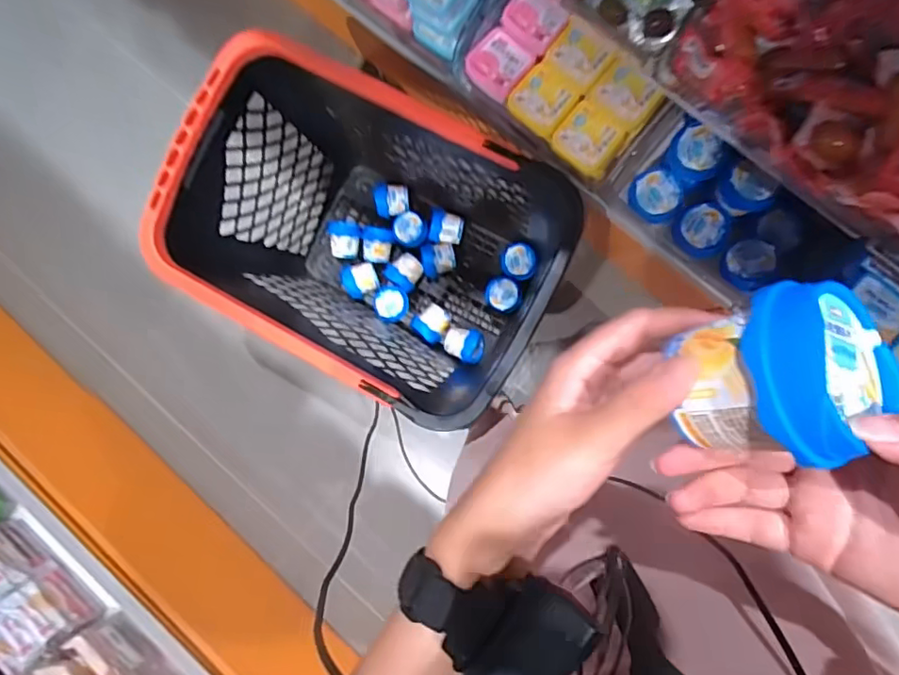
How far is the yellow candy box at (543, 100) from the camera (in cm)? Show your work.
Edges: (561, 73), (523, 125)
Actual size ≈ 8.3 cm
Size in pixels = √((561 - 523)² + (125 - 73)²) = 64 px
Focal length ≈ 570 px
Depth = focal length · actual size / size in pixels = 570 · 8.3 / 64 = 73.9 cm
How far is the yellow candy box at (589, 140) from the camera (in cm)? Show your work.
Edges: (565, 118), (614, 159)
Actual size ≈ 8.1 cm
Size in pixels = √((614 - 565)² + (159 - 118)²) = 64 px
Depth = focal length · actual size / size in pixels = 570 · 8.1 / 64 = 72.1 cm
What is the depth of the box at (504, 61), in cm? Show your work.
Edges: (518, 43), (478, 88)
Actual size ≈ 7.8 cm
Size in pixels = √((518 - 478)² + (88 - 43)²) = 60 px
Depth = focal length · actual size / size in pixels = 570 · 7.8 / 60 = 74.1 cm
